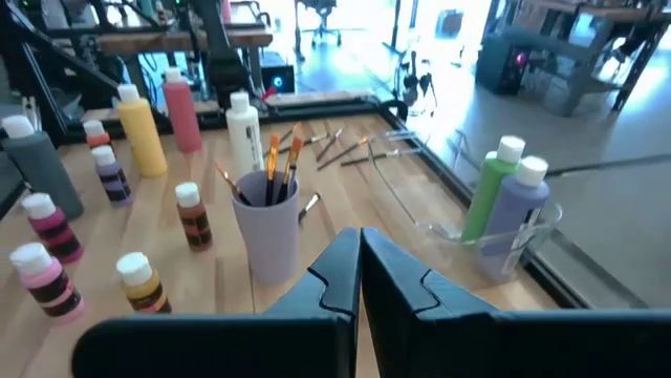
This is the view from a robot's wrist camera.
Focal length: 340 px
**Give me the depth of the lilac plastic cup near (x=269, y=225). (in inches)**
It's about 14.5in away.

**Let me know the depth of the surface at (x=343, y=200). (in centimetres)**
Somewhere near 58.0cm.

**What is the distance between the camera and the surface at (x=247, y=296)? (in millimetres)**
Somewhere near 417mm.

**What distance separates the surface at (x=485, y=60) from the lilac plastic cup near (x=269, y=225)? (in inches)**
roughly 145.2in

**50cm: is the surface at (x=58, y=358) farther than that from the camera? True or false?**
False.

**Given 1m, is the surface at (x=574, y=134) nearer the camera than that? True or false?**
False.

